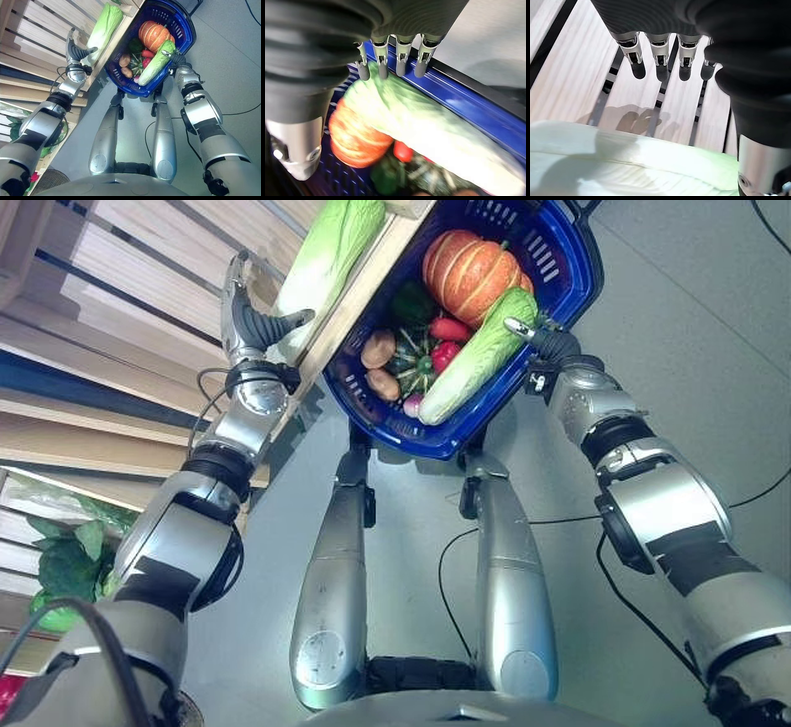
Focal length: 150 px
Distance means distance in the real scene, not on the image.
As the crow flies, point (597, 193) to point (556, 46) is 16.2 cm.
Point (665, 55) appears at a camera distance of 15.5 cm.
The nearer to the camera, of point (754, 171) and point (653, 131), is point (754, 171).
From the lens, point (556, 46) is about 18.4 cm away.
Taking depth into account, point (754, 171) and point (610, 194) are 9.5 cm apart.
